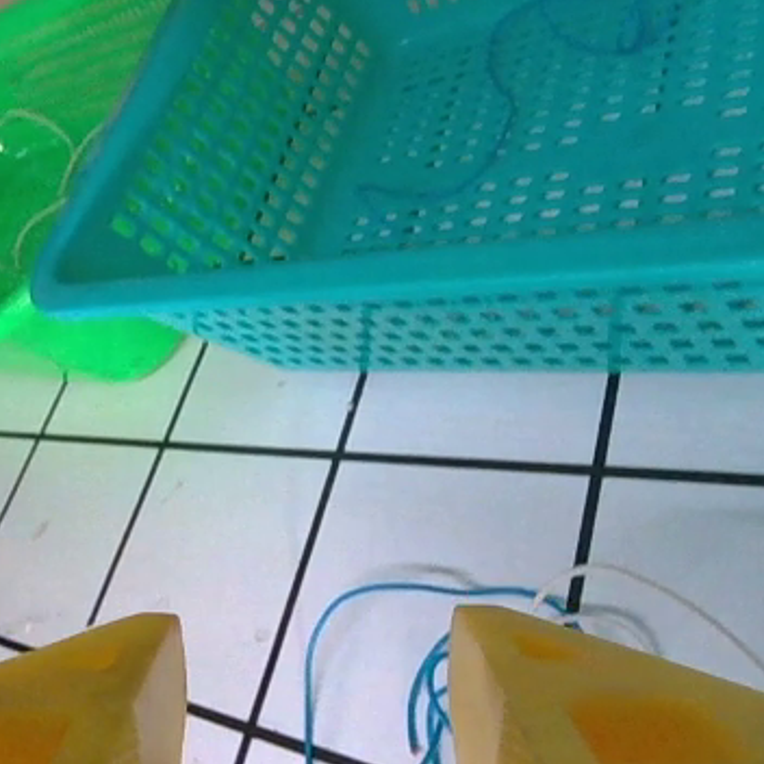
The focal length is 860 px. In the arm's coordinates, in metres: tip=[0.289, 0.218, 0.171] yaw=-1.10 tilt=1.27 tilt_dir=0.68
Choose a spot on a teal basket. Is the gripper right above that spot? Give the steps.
Teal basket: pixel (728, 320)
Going straight down, the gripper lands: below the image
Gap right in the image ≈ 0.052 m
Gap up in the image ≈ 0.104 m
Image right, in the arm's axes = (cos(yaw), sin(yaw)) = (cos(-1.10), sin(-1.10)) = (0.454, -0.891)
Image up, in the arm's axes = (-sin(yaw), cos(yaw)) = (0.891, 0.454)
Move = gap right × image right + gap up × image up = 0.052 × (0.454, -0.891) + 0.104 × (0.891, 0.454) = (0.116, 0.001) m
Target = tip + move = (0.289, 0.218) + (0.116, 0.001) = (0.405, 0.219) m
Distance to move = √(0.116² + 0.001²) = 0.116 m
Lined up (within 0.02 m)? 0.116 ≥ 0.02, so no
